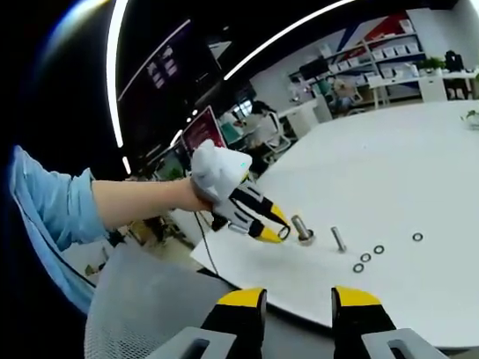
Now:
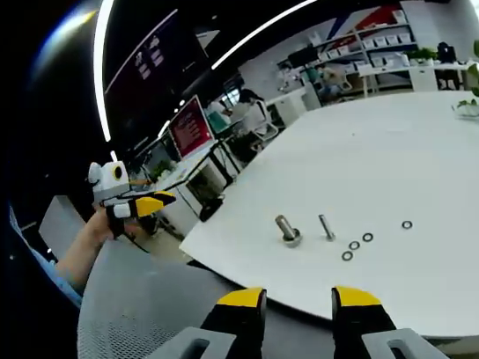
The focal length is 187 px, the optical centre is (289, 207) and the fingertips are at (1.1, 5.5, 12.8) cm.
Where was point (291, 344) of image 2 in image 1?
[295, 352]
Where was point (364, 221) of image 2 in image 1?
[376, 233]
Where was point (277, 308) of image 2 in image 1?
[282, 316]
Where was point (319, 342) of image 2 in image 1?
[322, 351]
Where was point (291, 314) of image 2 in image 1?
[296, 323]
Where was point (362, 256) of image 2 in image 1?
[373, 268]
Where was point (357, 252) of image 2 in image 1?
[368, 264]
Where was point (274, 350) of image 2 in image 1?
out of view
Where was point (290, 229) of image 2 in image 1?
[304, 228]
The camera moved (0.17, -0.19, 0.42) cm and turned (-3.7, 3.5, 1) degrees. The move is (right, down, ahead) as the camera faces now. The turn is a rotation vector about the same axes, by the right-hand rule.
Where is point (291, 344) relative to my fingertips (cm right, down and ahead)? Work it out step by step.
Same point in image 1: (295, 352)
Lens distortion: too large to triangulate
Depth by eye ≈ 22.0 cm
Right of the camera ≈ 0.4 cm
Down from the camera ≈ 20.3 cm
From the fingertips = (right, down, depth) − fingertips = (0.4, 20.3, 22.0) − (1.1, 5.5, 12.8) = (-0.7, 14.8, 9.2) cm
Between the fingers? no
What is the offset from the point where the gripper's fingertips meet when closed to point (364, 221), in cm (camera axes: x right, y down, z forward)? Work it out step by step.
Same point in image 1: (376, 233)
Lens distortion: small
Without the rotation = (376, 233) rotated by (3.7, -3.5, -1) degrees = (362, 219)
Parallax in x = 362 − 364 = -2 px, too small to triangulate
Depth by eye ≈ 33.2 cm
Right of the camera ≈ 14.3 cm
Down from the camera ≈ 2.7 cm
From the fingertips = (right, down, depth) − fingertips = (14.3, 2.7, 33.2) − (1.1, 5.5, 12.8) = (13.2, -2.8, 20.4) cm
Between the fingers? no
